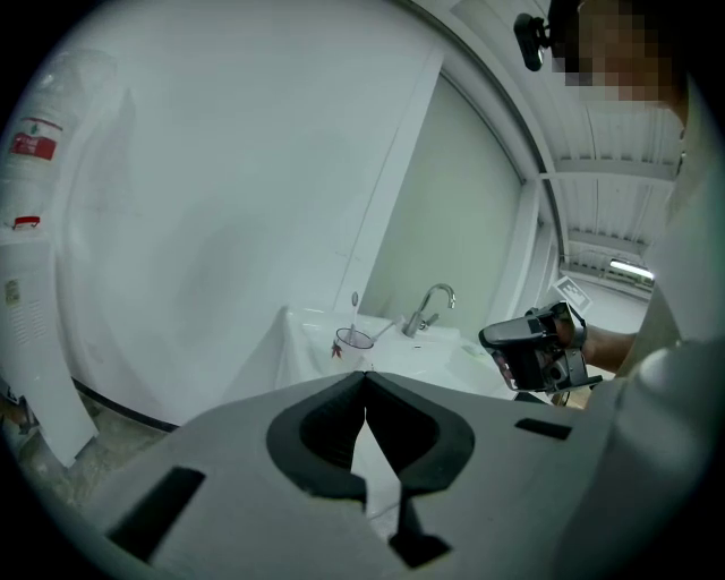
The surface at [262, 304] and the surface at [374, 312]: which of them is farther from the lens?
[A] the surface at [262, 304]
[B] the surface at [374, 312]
[B]
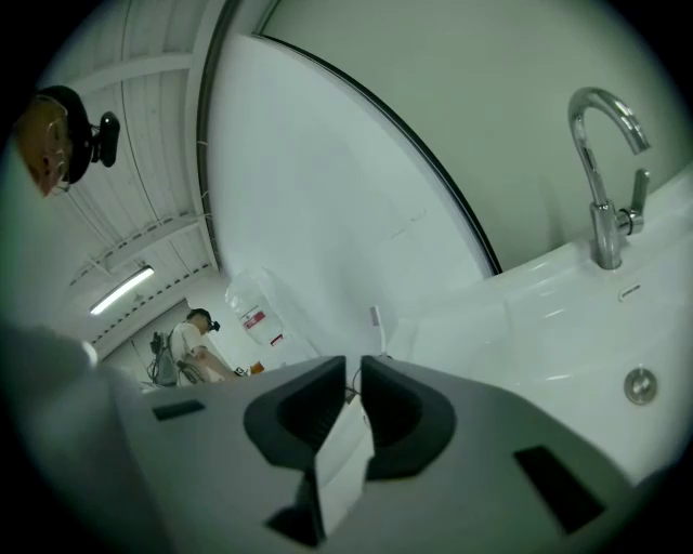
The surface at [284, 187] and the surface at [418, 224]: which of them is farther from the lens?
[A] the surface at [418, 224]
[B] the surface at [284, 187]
[B]
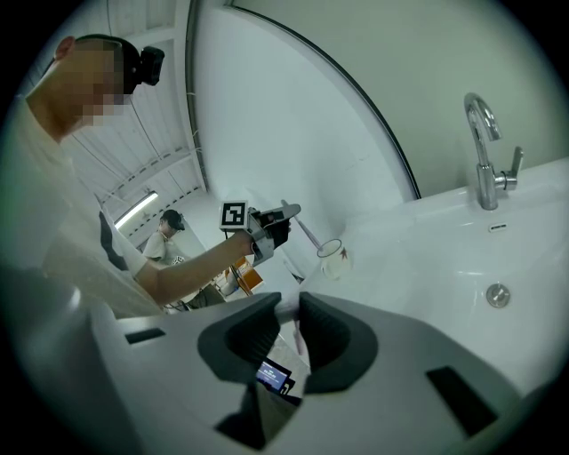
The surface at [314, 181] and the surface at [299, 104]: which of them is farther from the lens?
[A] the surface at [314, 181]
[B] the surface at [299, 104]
[A]
